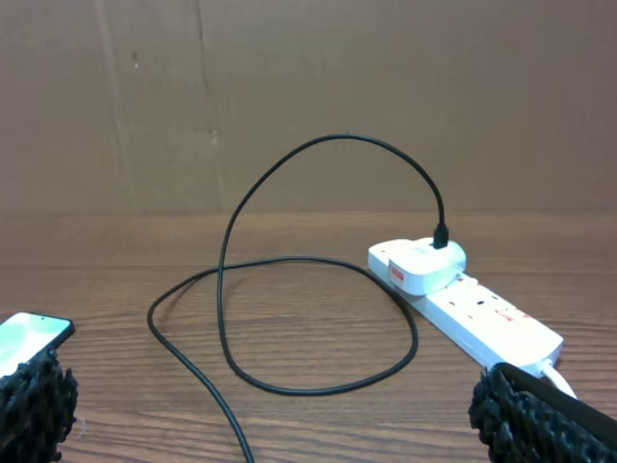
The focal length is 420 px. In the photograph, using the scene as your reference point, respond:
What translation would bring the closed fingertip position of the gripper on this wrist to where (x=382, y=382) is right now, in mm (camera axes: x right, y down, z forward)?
(64, 85, 238)

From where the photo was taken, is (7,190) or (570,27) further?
(7,190)

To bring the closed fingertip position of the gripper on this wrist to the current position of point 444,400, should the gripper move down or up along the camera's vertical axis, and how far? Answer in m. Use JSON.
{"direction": "down", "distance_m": 0.092}

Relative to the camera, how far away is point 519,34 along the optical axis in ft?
1.731

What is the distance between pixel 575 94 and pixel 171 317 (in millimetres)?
567

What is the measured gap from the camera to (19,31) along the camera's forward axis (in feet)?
1.808

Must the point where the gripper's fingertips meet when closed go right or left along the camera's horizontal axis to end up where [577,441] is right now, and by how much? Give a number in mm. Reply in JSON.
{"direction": "right", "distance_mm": 50}

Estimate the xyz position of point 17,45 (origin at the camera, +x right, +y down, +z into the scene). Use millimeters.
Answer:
(-411, -262, 559)

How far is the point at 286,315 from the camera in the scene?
0.411 metres

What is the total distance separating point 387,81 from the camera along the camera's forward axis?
55.9 centimetres

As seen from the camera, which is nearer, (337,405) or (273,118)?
(337,405)

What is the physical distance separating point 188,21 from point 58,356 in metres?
0.434

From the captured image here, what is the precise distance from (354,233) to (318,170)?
11.4 cm

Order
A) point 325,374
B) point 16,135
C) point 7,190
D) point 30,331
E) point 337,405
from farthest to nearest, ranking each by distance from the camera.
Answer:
point 7,190
point 16,135
point 30,331
point 325,374
point 337,405

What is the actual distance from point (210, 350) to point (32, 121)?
1.599ft

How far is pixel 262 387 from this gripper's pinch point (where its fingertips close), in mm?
251

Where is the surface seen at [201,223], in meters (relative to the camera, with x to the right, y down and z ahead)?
(-0.160, -0.012, 0.613)

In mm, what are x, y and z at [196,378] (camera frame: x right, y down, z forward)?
(-93, 122, 339)

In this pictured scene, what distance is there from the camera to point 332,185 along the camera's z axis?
2.047 feet

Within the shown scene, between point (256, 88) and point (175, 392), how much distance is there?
0.408 metres

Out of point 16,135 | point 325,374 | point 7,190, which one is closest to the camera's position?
point 325,374

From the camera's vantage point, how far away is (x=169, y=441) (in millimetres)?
287

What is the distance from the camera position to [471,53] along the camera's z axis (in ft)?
1.770

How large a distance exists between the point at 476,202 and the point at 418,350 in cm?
33.2

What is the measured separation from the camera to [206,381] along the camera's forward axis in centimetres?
30.2

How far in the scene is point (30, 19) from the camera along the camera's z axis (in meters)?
0.544

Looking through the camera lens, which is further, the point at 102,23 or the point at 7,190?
the point at 7,190
